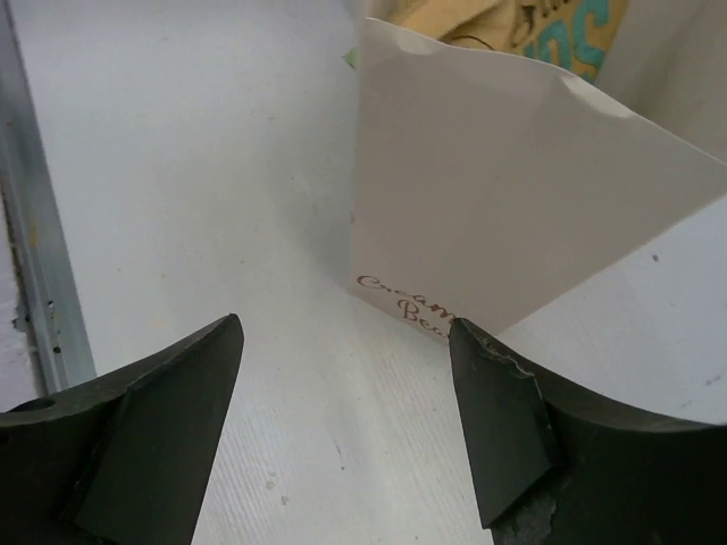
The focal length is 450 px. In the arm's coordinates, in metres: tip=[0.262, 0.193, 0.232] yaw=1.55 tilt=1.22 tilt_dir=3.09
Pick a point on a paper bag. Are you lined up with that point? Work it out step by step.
Paper bag: pixel (511, 181)
Spot straight below the gripper: (336, 389)
Offset right in the image: about 0.058 m
Offset up in the image: about 0.053 m
Image right, in the arm's axes = (cos(yaw), sin(yaw)) = (cos(1.55), sin(1.55)) = (0.021, 1.000)
Image up, in the arm's axes = (-sin(yaw), cos(yaw)) = (-1.000, 0.021)
Move = offset right * image right + offset up * image up = 0.058 * (0.021, 1.000) + 0.053 * (-1.000, 0.021) = (-0.052, 0.059) m
New position = tip + move = (0.262, 0.193) + (-0.052, 0.059) = (0.210, 0.252) m
Length of the move = sqrt((-0.052)^2 + 0.059^2) = 0.079 m
Lined up (within 0.02 m)? 0.079 >= 0.02, so no
